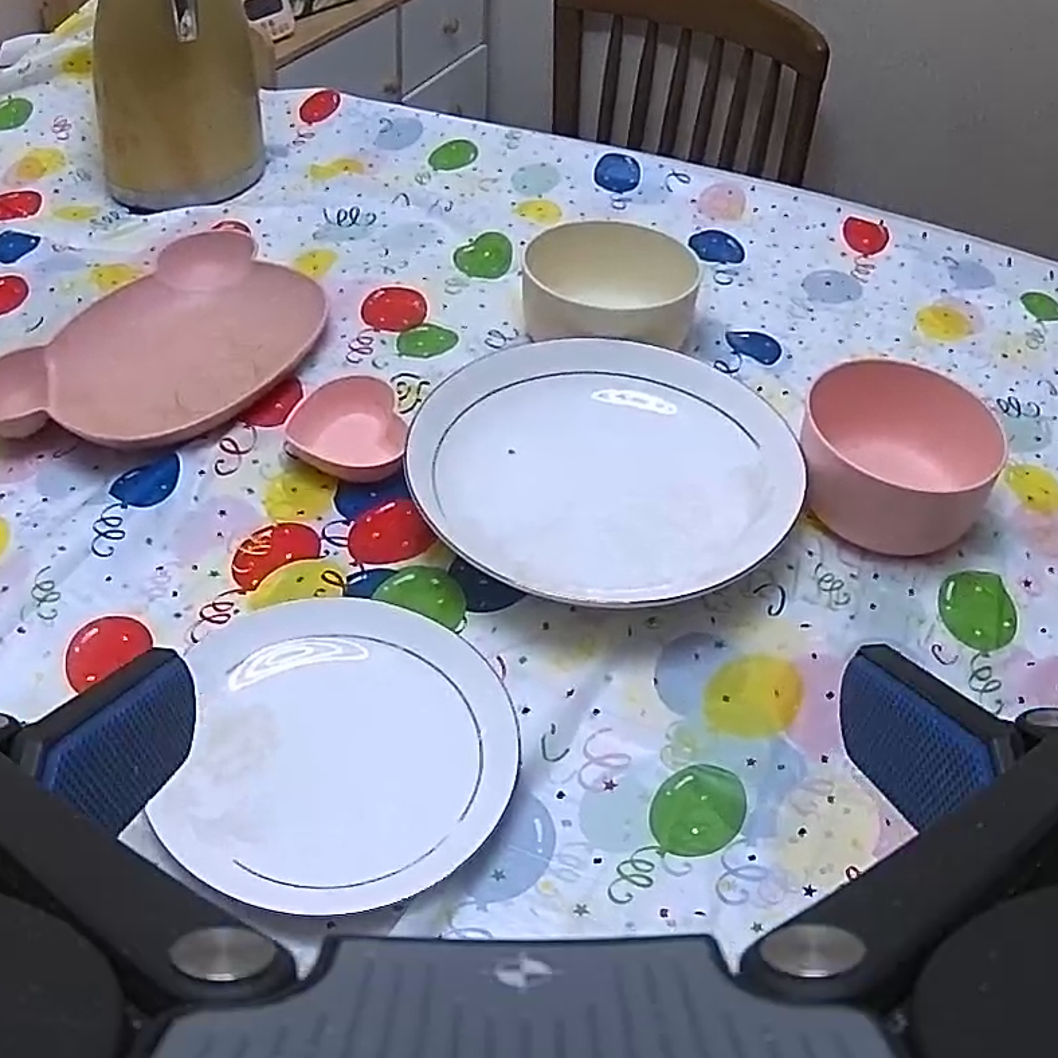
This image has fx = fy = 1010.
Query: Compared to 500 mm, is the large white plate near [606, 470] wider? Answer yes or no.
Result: no
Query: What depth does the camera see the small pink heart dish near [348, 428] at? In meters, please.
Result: about 0.545 m
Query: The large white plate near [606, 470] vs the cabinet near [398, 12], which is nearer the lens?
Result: the large white plate
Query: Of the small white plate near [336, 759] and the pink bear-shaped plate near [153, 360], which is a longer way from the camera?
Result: the pink bear-shaped plate
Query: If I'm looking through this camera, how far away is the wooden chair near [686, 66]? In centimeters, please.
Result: about 136.3 cm
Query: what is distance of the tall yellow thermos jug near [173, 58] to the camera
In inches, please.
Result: about 27.0 in
